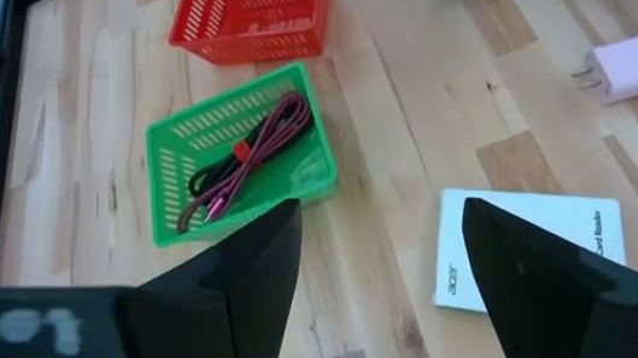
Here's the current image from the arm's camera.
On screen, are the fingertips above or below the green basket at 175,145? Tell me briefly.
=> In the photo, the fingertips are below the green basket at 175,145.
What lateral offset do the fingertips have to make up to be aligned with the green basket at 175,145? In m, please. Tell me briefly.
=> Approximately 0.171 meters left.
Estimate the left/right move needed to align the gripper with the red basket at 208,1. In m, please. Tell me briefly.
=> About 0.168 meters left.
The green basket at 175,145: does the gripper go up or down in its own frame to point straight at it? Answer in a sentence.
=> The gripper should go down.
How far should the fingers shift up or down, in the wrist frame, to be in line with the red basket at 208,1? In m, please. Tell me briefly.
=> 0.060 meters up in the wrist view.
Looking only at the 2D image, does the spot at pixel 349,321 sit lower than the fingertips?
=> Yes.
